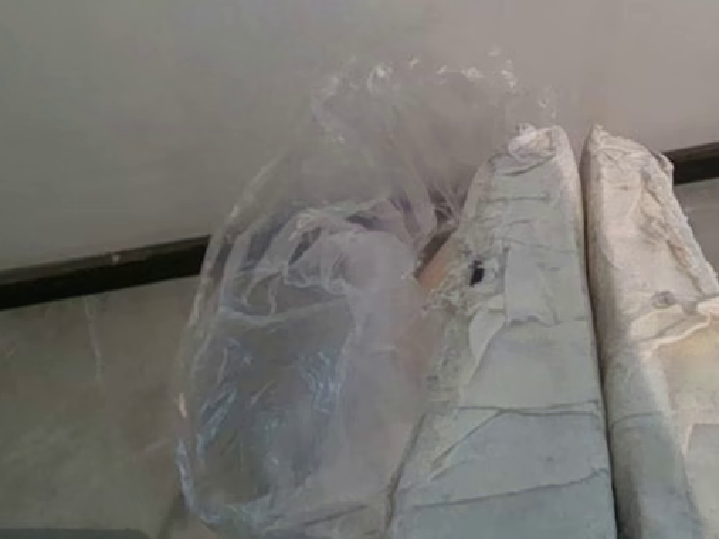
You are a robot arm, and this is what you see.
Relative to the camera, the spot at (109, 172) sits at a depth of 70.7 cm.
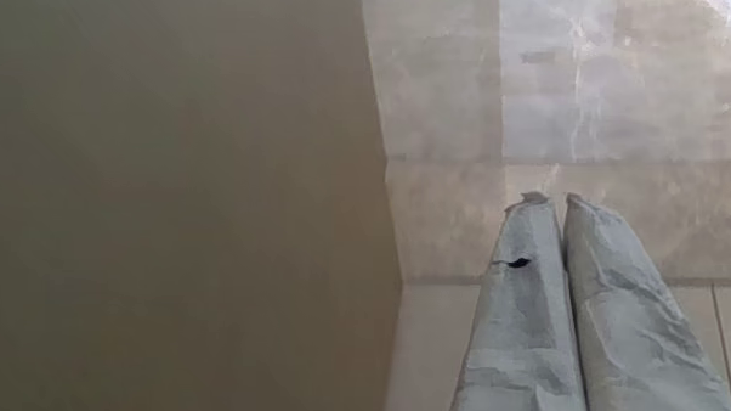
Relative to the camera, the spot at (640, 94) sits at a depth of 126.4 cm.
